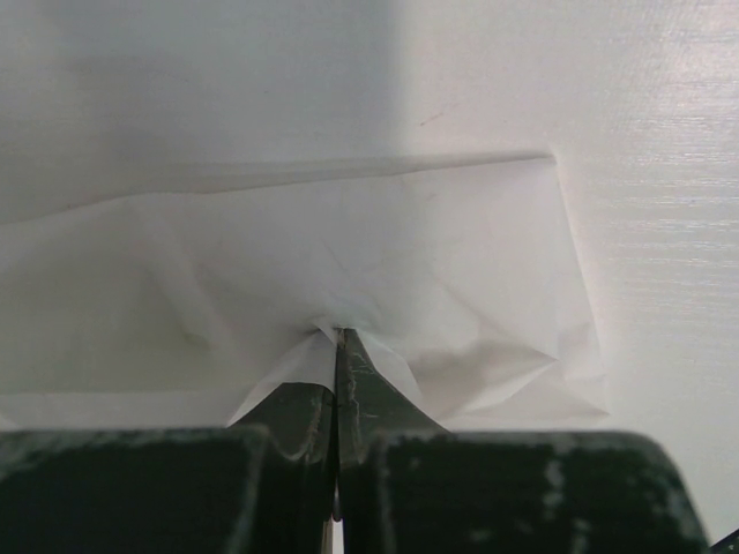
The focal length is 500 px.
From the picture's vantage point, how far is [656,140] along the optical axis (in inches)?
3.80

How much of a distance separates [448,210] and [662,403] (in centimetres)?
10.4

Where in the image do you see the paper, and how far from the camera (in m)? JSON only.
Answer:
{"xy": [313, 254], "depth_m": 0.126}

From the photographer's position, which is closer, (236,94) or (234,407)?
(236,94)

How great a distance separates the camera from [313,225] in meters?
0.121

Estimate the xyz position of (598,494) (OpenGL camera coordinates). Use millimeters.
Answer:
(14, -13, -31)

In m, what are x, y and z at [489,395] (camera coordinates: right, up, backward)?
(0.037, -0.036, -0.154)

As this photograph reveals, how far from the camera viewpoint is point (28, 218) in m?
0.143

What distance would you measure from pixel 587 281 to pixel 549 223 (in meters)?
0.023

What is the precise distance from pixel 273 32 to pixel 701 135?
0.082 metres

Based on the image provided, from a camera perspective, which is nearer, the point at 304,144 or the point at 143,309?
the point at 304,144

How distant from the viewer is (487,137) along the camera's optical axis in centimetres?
10.1

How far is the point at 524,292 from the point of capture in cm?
12.7

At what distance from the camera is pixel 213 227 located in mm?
125

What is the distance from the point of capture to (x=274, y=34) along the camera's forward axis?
9.2 cm

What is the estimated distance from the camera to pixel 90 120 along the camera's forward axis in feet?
0.372

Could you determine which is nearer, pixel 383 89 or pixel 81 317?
pixel 383 89

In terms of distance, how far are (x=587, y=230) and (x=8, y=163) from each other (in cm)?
14.8
